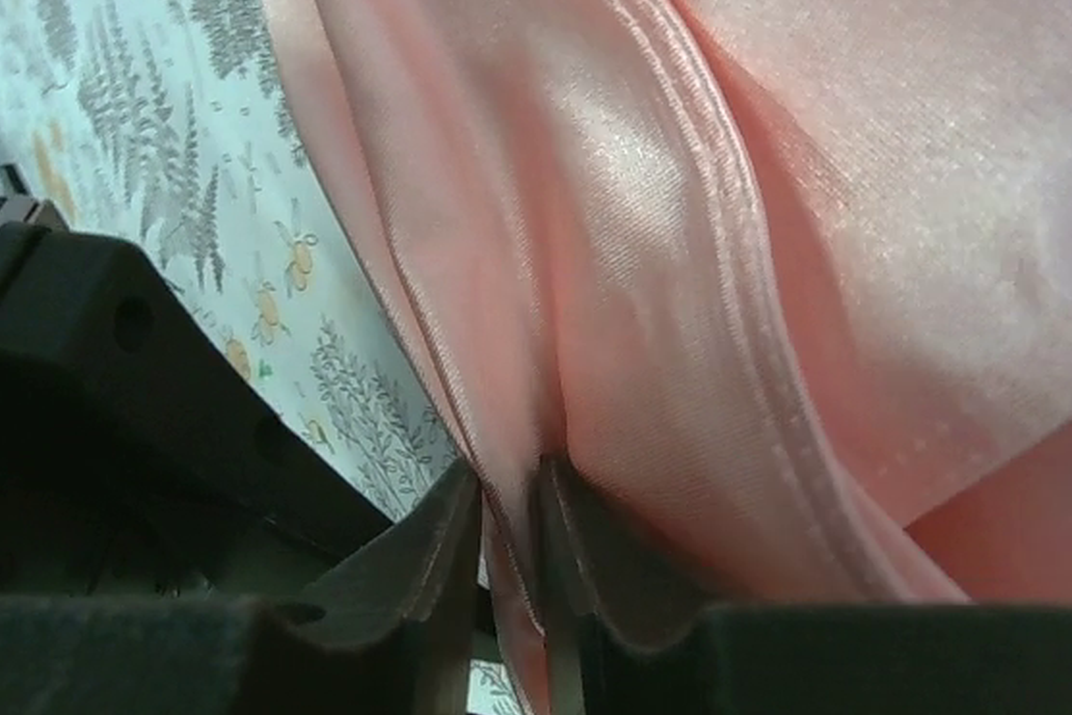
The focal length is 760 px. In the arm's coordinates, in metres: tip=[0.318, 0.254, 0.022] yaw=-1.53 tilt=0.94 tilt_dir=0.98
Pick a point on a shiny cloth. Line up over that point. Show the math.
Shiny cloth: at (733, 201)
Spot straight below the gripper: (510, 472)
Error right in the picture ≈ 0.045 m
Error up in the picture ≈ 0.057 m
Picture right, in the arm's axes = (cos(yaw), sin(yaw)) = (cos(-1.53), sin(-1.53)) = (0.041, -0.999)
Picture up, in the arm's axes = (-sin(yaw), cos(yaw)) = (0.999, 0.041)
Move = error right · picture right + error up · picture up = 0.045 · (0.041, -0.999) + 0.057 · (0.999, 0.041) = (0.059, -0.043) m
Goal = tip + move = (0.318, 0.254) + (0.059, -0.043) = (0.377, 0.211) m
Length of the move = √(0.059² + (-0.043)²) = 0.073 m
Lined up before the move (within 0.02 m)? 0.073 ≥ 0.02, so no
